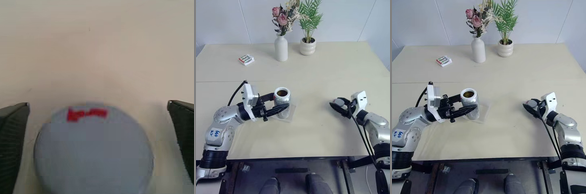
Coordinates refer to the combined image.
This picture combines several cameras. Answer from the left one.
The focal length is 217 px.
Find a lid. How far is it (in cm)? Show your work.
Pixel: (92, 160)
Edges: (33, 160), (153, 160)
Span in pixels = 153 − 33 = 120 px
Real span ≈ 4.2 cm
Distance = focal length × real span ÷ span in pixels = 217 × 4.2 ÷ 120 = 7.6 cm
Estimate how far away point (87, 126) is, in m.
0.08
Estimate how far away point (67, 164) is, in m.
0.07
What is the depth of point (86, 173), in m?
0.07
